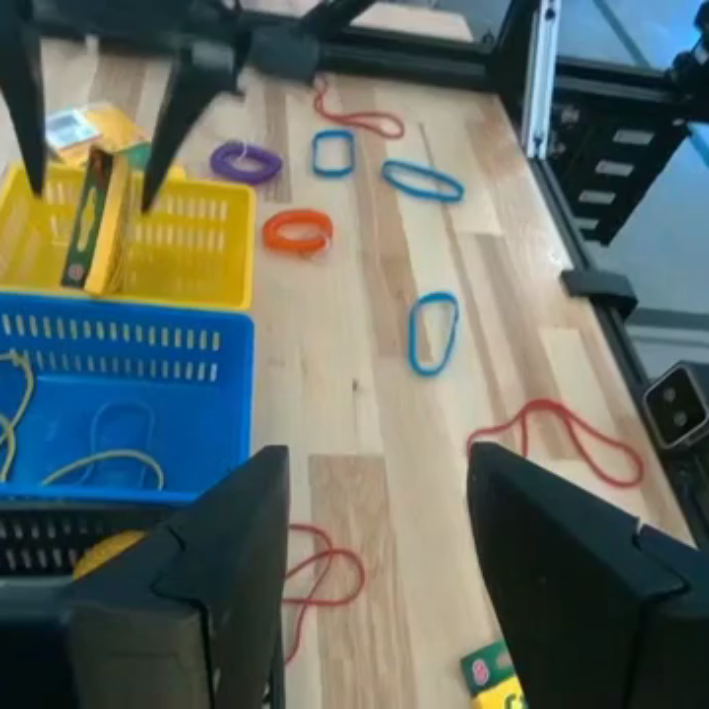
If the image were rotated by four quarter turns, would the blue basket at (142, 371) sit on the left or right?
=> left
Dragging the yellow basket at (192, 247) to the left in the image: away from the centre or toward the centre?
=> away from the centre
